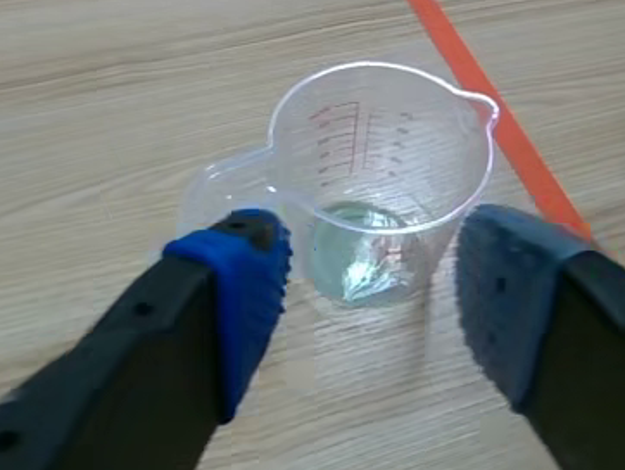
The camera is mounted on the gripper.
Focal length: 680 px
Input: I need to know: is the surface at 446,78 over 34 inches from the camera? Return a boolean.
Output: False
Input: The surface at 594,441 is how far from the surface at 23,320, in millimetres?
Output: ~280 millimetres
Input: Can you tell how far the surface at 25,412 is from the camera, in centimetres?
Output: ~7.9 centimetres
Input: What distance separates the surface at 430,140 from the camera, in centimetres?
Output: ~31.9 centimetres
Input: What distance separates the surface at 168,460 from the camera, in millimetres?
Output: ~105 millimetres
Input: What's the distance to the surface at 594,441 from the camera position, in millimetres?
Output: ~106 millimetres
